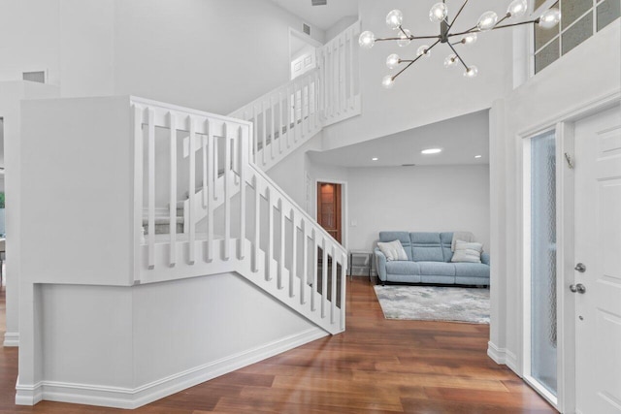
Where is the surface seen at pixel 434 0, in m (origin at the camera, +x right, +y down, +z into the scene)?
(1.30, -2.17, 3.19)

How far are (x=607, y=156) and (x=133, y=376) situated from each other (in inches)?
130

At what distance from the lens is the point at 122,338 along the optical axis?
2.07 metres

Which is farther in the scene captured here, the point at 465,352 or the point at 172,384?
the point at 465,352

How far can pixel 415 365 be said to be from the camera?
106 inches

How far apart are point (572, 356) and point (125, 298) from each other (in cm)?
301

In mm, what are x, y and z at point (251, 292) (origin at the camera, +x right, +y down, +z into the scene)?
(-523, 761, 2701)

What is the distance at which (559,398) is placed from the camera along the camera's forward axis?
2041 mm

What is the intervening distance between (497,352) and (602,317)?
115 centimetres

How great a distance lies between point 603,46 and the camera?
65.9 inches

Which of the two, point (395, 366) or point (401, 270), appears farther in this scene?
point (401, 270)

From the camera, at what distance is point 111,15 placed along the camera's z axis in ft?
11.8

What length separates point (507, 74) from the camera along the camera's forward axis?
261 cm

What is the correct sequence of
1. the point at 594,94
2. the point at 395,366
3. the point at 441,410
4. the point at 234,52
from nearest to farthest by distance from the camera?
1. the point at 594,94
2. the point at 441,410
3. the point at 395,366
4. the point at 234,52

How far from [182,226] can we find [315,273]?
145 centimetres

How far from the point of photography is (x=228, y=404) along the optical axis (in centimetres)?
211

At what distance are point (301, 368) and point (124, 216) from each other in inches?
73.0

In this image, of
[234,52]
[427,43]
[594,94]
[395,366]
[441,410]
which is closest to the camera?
[594,94]

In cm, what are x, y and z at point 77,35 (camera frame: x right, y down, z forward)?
(-261, -192, 340)

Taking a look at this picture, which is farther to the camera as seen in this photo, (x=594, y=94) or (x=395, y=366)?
(x=395, y=366)

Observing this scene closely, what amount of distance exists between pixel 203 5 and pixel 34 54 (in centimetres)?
224

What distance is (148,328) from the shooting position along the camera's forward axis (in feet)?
6.98

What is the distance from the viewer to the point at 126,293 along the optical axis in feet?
6.76
